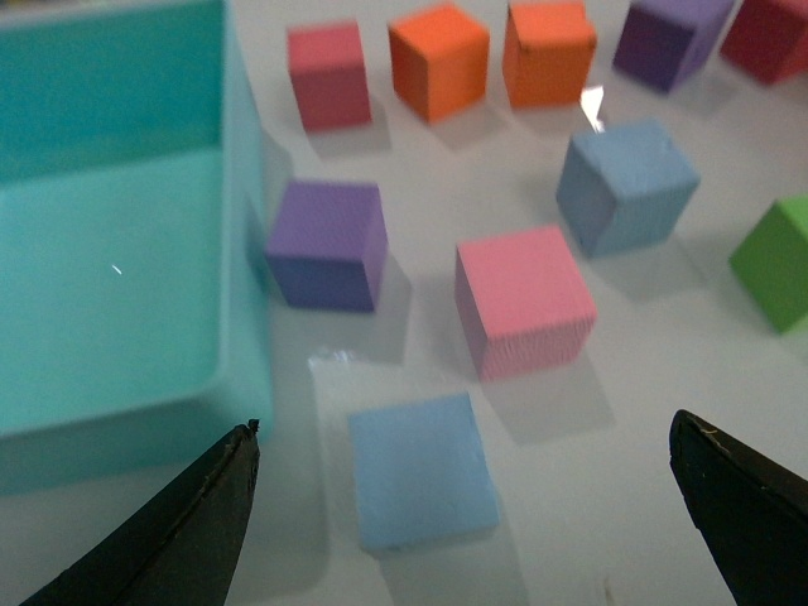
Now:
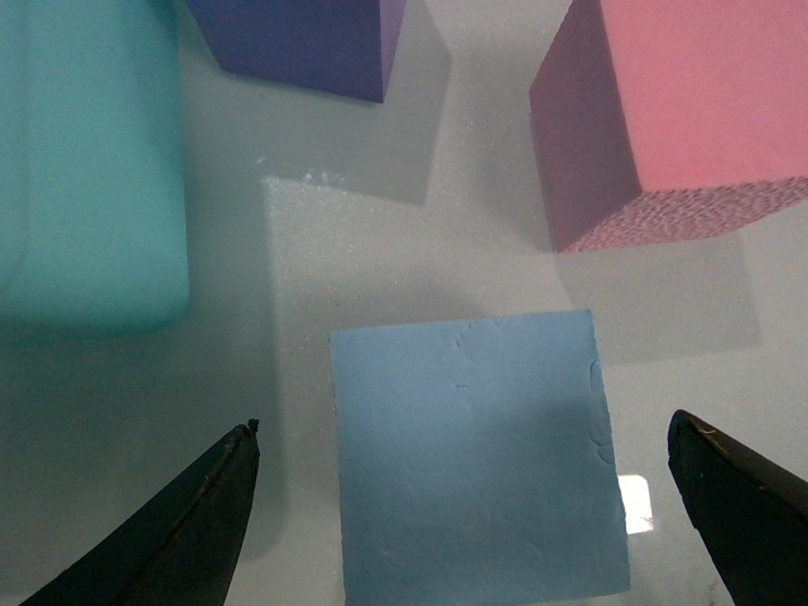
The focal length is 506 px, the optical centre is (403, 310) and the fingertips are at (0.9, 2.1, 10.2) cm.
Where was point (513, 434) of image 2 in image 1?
[435, 452]
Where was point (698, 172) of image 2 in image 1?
[512, 324]
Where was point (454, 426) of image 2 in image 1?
[407, 451]
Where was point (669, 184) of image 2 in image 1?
[500, 332]
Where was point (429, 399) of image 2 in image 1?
[394, 440]
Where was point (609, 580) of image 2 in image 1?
[487, 517]
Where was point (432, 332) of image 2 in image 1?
[394, 410]
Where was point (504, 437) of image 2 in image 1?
[431, 454]
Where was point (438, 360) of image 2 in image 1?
[398, 422]
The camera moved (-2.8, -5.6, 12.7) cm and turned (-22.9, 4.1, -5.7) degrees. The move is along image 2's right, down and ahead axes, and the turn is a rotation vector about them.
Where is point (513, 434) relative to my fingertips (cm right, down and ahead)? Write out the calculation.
Match in image 1: (435, 452)
Lens distortion: small
With the camera's turn undone = (435, 452) rotated by (22.9, -4.1, 5.7) degrees = (394, 247)
Shift in y = 247 - 434 = -187 px
Pixels from centre = 247 - 310 = -63 px
Depth = (focal length × move down - pixels from centre × move ahead) / shift = (506 × (-5.6) - (-63) × 12.7) / (-187) = (-2833.6 - (-800.1)) / (-187) = -2033.5 / (-187) = 10.9 cm
Right of the camera = (x - centre x) × depth / focal length = (513 - 403) × 10.9 / 506 = 2.4 cm
Down from the camera = (y - centre y) × depth / focal length = (434 - 310) × 10.9 / 506 = 2.7 cm
Offset = (right, down, depth) - fingertips = (2.4, 2.7, 10.9) - (0.9, 2.1, 10.2) = (1.5, 0.6, 0.7) cm
Is that point where the fingertips would close? yes
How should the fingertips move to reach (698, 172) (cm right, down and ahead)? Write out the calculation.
Match in image 1: (512, 324)
Lens distortion: small
With the camera's turn undone = (512, 324) rotated by (22.9, -4.1, 5.7) degrees = (489, 124)
Shift in x = 489 - 698 = -209 px
Pixels from centre = 489 - 403 = 86 px
Depth = (focal length × move right - pixels from centre × move ahead) / shift = (506 × (-2.8) - 86 × 12.7) / (-209) = (-1416.8 - 1092.2) / (-209) = -2509 / (-209) = 12.0 cm
Right of the camera = (x - centre x) × depth / focal length = (698 - 403) × 12.0 / 506 = 7.0 cm
Down from the camera = (y - centre y) × depth / focal length = (172 - 310) × 12.0 / 506 = -3.3 cm
Offset = (right, down, depth) - fingertips = (7.0, -3.3, 12.0) - (0.9, 2.1, 10.2) = (6.1, -5.4, 1.8) cm
Is that point where the fingertips would close? no
